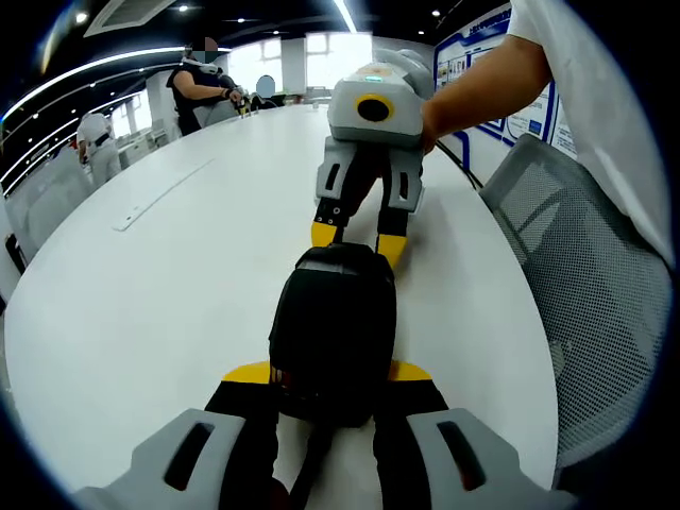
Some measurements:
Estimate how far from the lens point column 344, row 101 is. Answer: 13.1 cm
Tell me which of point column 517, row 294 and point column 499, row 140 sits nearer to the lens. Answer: Point column 517, row 294
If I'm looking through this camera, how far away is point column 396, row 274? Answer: 19.6 cm
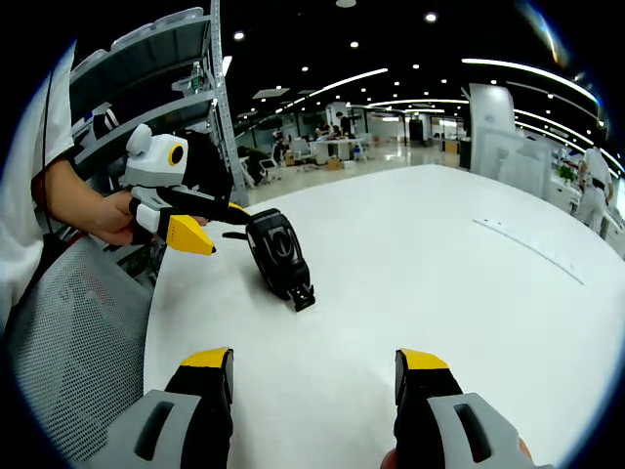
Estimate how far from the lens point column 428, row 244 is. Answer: 29.0 cm
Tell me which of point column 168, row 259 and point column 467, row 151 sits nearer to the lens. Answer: Point column 168, row 259
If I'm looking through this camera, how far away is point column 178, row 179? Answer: 20.2 cm
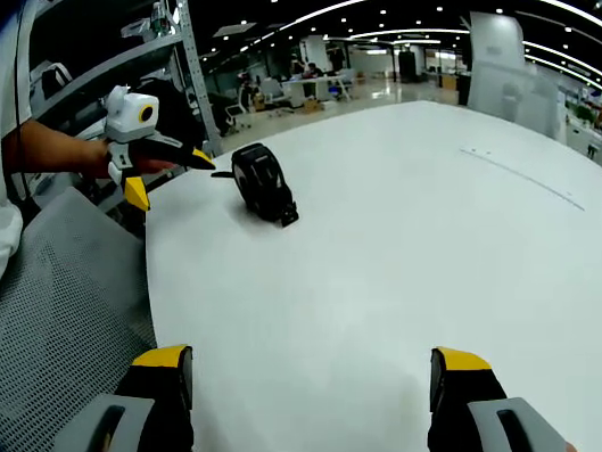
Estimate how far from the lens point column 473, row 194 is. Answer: 27.1 cm
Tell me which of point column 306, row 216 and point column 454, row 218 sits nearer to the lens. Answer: Point column 454, row 218
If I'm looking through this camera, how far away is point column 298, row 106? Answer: 452.1 cm
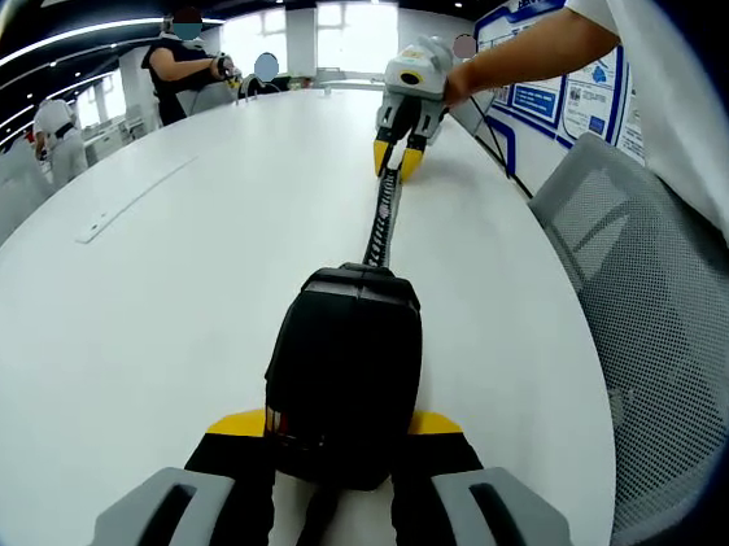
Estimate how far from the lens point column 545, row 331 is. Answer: 18.0 cm
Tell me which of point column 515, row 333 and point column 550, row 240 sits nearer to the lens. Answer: Point column 515, row 333
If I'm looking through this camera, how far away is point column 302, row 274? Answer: 20.6 cm
